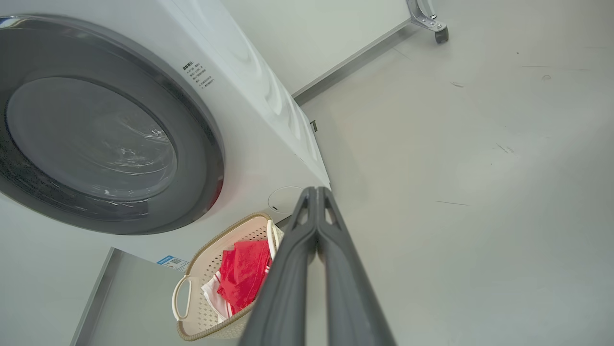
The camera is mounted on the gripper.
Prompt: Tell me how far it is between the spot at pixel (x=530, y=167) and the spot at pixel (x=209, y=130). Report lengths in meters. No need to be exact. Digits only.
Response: 0.61

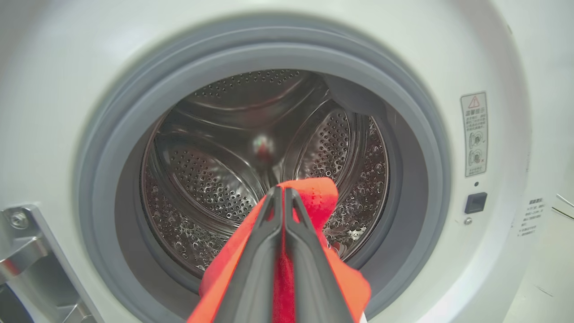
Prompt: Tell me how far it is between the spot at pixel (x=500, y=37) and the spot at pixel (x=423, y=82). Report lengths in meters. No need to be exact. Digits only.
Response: 0.06

